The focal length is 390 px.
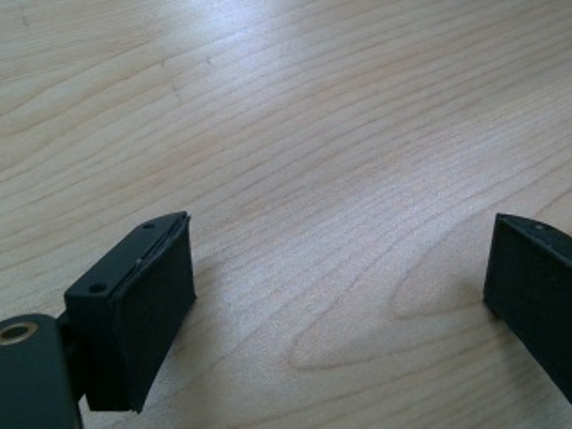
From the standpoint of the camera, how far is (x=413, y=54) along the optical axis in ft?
0.474

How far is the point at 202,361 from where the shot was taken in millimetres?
95

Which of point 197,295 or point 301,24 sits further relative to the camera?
point 301,24

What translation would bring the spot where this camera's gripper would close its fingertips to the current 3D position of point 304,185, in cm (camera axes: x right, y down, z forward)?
(-1.0, -1.6, 0.6)

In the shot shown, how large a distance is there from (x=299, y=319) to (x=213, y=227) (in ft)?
0.118

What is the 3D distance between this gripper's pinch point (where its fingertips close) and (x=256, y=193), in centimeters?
2.8

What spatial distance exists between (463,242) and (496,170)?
2.9 centimetres

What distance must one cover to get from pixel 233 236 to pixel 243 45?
3.19 inches

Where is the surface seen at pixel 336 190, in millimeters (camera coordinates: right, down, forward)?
(16, -7, 117)

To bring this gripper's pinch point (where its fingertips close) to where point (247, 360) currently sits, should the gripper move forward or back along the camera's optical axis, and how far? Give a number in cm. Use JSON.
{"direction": "back", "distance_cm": 1.8}

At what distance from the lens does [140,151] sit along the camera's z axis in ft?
0.417

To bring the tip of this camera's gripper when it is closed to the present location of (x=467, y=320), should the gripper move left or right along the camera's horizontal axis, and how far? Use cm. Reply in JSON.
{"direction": "right", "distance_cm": 3.1}

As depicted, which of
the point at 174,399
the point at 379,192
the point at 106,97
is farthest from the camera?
the point at 106,97

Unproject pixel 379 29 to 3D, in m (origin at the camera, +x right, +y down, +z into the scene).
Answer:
(0.037, -0.074, 0.152)

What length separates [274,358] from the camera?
95 millimetres

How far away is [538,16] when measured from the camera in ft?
0.501

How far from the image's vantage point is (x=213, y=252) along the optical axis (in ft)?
0.358

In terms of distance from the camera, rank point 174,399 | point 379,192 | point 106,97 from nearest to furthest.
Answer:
point 174,399, point 379,192, point 106,97

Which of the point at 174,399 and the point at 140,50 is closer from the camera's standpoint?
the point at 174,399

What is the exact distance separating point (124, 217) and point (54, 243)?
2.0cm

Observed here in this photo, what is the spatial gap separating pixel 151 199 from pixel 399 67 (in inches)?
3.90

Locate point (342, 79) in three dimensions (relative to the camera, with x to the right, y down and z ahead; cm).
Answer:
(2.0, -4.9, 13.9)

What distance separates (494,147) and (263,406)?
0.104 meters

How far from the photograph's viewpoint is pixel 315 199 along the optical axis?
0.116 m

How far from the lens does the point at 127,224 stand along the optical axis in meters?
0.114

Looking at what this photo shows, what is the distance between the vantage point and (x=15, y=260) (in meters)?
0.111

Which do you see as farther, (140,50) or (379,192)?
(140,50)
